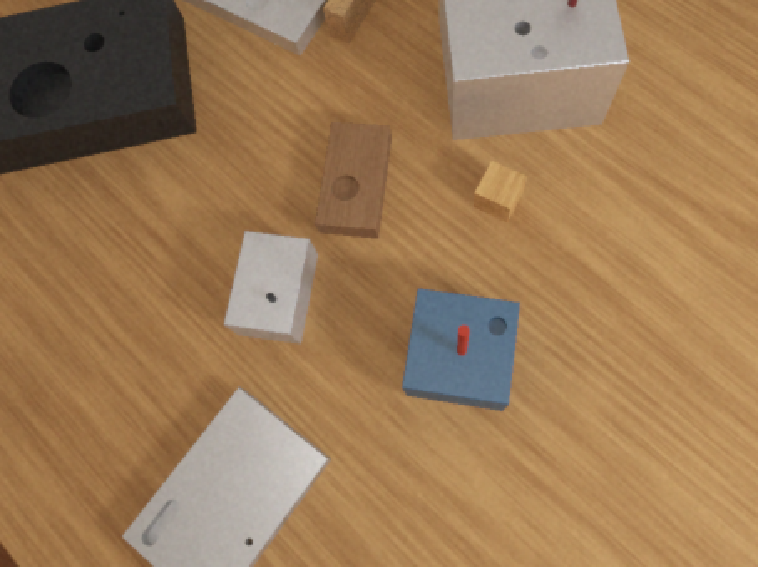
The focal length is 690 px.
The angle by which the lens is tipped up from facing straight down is 16°.
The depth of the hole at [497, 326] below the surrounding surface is 0.006 m.
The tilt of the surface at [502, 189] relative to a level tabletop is 0°.
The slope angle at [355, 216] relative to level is 0°.
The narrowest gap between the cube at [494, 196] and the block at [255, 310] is 0.111 m.
